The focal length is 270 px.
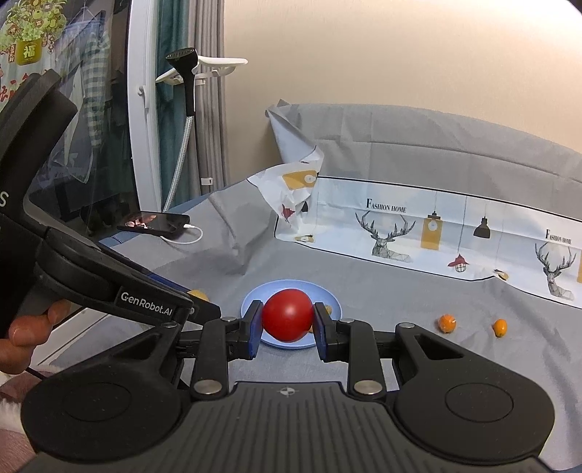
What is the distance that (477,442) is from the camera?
0.105 feet

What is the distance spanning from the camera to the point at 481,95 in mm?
649

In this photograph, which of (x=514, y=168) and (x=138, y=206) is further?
(x=138, y=206)

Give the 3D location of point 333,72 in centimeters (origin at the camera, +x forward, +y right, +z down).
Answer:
(86.8, 16.8, -64.8)

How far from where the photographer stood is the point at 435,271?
65.6 centimetres

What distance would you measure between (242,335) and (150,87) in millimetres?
1237

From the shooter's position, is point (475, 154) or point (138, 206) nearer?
point (475, 154)

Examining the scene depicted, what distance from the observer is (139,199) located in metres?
1.148

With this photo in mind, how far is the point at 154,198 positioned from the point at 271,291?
908mm

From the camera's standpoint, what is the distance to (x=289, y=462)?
0.118ft

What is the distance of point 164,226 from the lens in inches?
19.40

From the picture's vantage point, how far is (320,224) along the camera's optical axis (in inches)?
35.00

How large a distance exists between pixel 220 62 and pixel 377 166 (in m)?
0.616

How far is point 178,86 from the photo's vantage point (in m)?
0.884

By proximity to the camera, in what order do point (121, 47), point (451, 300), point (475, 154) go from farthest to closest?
1. point (121, 47)
2. point (475, 154)
3. point (451, 300)

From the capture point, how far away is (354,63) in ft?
2.684

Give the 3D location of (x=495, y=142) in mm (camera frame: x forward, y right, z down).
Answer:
(582, 605, -298)

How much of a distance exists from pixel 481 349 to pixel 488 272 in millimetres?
290

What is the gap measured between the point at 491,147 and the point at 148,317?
871mm

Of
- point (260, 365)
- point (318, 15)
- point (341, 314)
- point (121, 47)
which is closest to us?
point (260, 365)

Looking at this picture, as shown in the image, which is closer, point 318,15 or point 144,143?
point 318,15

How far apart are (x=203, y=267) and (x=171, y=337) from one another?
466 millimetres

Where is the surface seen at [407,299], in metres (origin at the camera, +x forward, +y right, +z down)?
(0.564, 0.268, 0.123)
